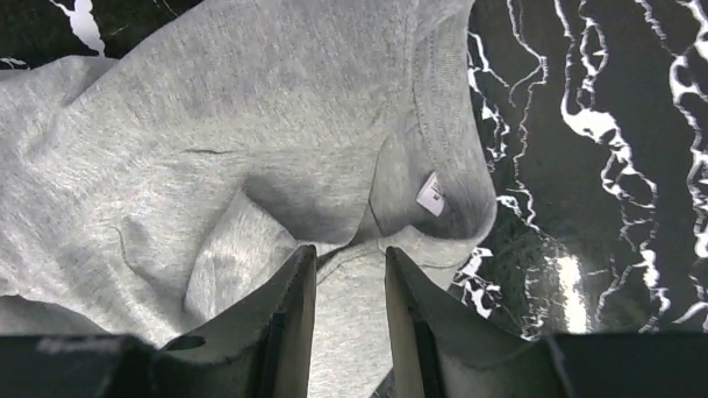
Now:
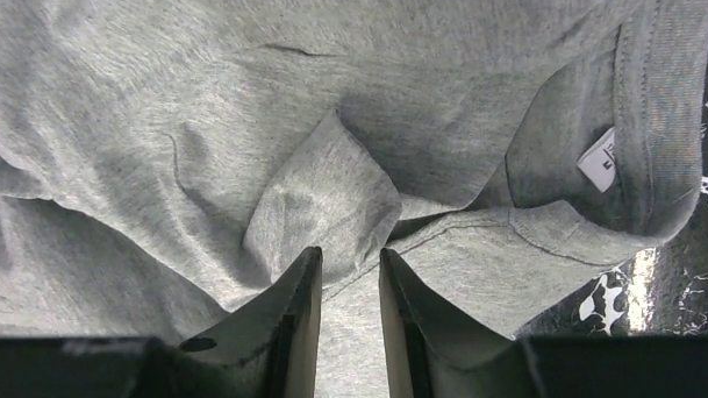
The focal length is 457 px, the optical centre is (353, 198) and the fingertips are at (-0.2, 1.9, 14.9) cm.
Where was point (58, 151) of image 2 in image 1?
[26, 252]
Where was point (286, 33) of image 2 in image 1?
[199, 140]
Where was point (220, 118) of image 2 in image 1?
[155, 208]
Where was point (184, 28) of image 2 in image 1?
[124, 146]
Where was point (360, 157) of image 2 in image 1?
[263, 217]
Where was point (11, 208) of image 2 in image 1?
out of view
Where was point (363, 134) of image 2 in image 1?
[265, 203]
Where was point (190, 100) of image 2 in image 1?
[131, 198]
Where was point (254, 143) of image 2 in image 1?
[184, 223]
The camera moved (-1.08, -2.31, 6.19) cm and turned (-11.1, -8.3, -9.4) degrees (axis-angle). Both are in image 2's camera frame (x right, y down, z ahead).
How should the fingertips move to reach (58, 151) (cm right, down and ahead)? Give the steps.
Match in image 1: (26, 252)
Lens distortion: small
Without the rotation = (26, 252) rotated by (11.1, 8.3, 9.4) degrees = (118, 118)
Shift in x = 118 − 58 = 60 px
Pixels from centre = 118 − 353 = -235 px
Depth = (focal length × move right − pixels from centre × move ahead) / shift = (457 × (-1.08) − (-235) × 6.19) / 60 = (-493.56 − (-1454.65)) / 60 = 961.09 / 60 = 16.0 cm
Right of the camera = (x − centre x) × depth / focal length = (58 − 353) × 16.0 / 457 = -10.3 cm
Down from the camera = (y − centre y) × depth / focal length = (151 − 198) × 16.0 / 457 = -1.6 cm
Offset = (right, down, depth) − fingertips = (-10.3, -1.6, 16.0) − (-0.2, 1.9, 14.9) = (-10.1, -3.5, 1.1) cm
Between the fingers? no
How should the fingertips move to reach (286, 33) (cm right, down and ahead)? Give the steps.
Match in image 1: (199, 140)
Lens distortion: small
Without the rotation = (199, 140) rotated by (11.1, 8.3, 9.4) degrees = (283, 31)
Shift in x = 283 − 286 = -3 px, too small to triangulate
Depth ≈ 14.5 cm
Right of the camera = (x − centre x) × depth / focal length = (286 − 353) × 14.5 / 457 = -2.1 cm
Down from the camera = (y − centre y) × depth / focal length = (33 − 198) × 14.5 / 457 = -5.2 cm
Offset = (right, down, depth) − fingertips = (-2.1, -5.2, 14.5) − (-0.2, 1.9, 14.9) = (-1.9, -7.1, -0.4) cm
Between the fingers? no
